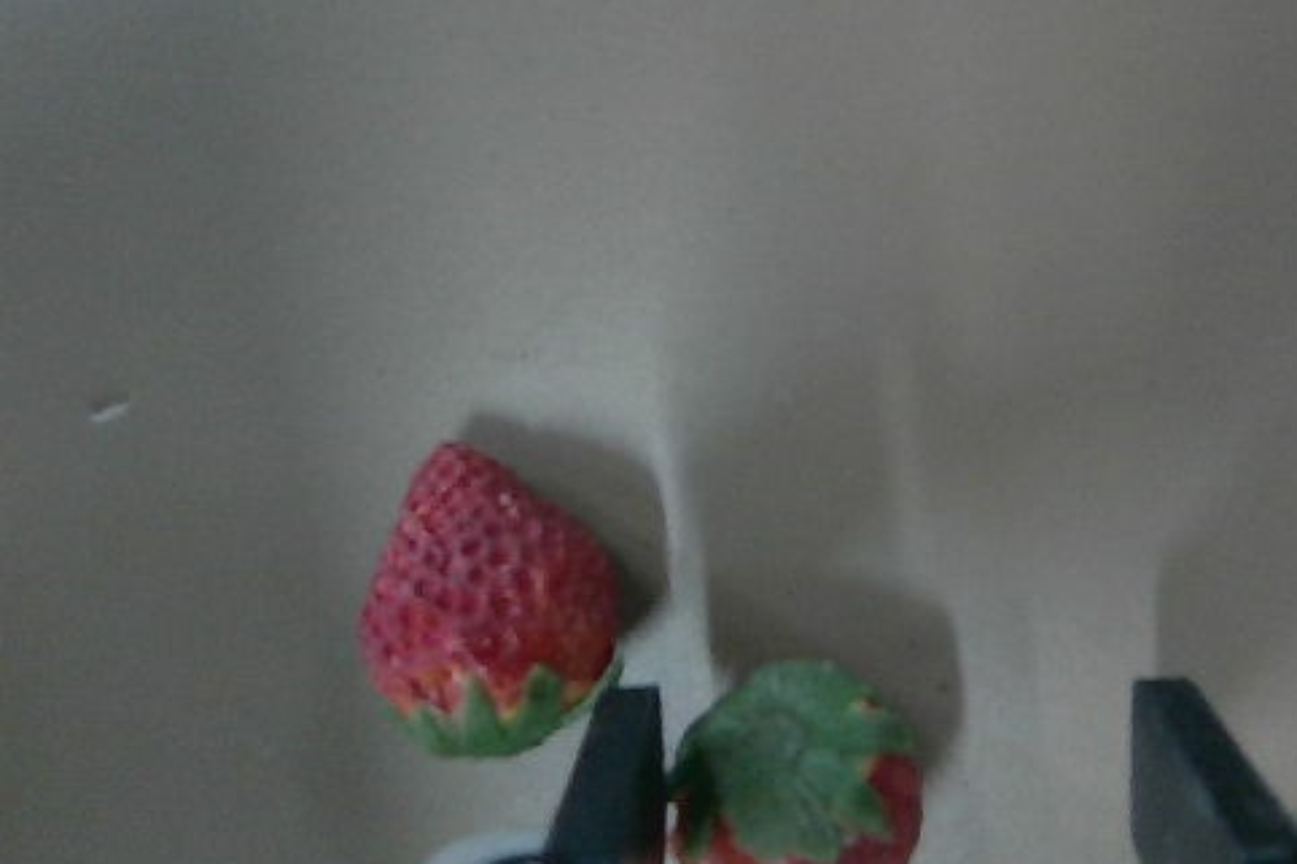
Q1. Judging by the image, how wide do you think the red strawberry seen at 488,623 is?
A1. About 3.2 cm

